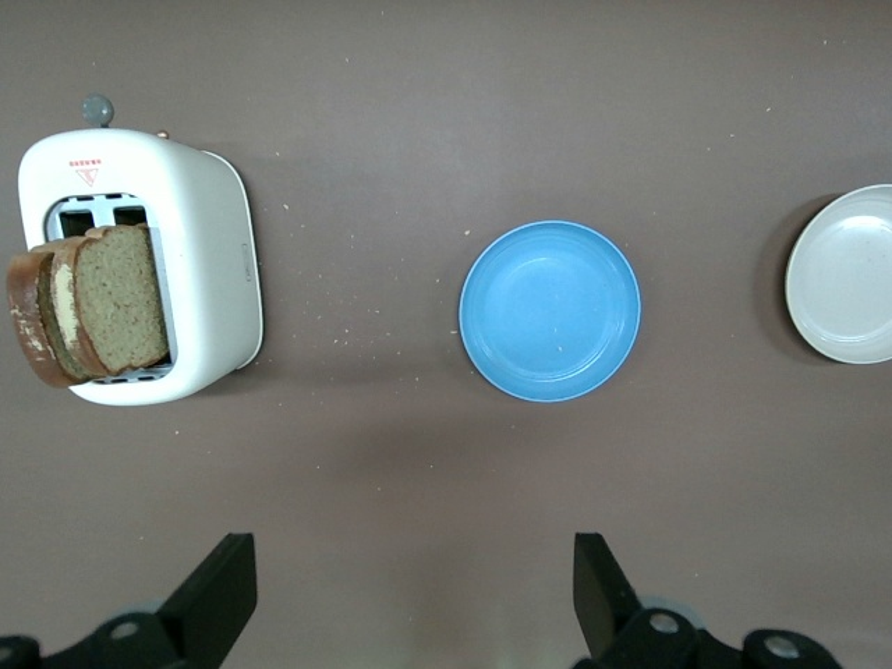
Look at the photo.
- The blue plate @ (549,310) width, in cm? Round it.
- 20 cm.
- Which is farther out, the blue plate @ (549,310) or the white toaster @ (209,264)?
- The blue plate.
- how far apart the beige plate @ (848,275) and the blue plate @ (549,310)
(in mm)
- 341 mm.
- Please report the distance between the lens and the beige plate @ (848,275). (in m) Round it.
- 0.60 m.
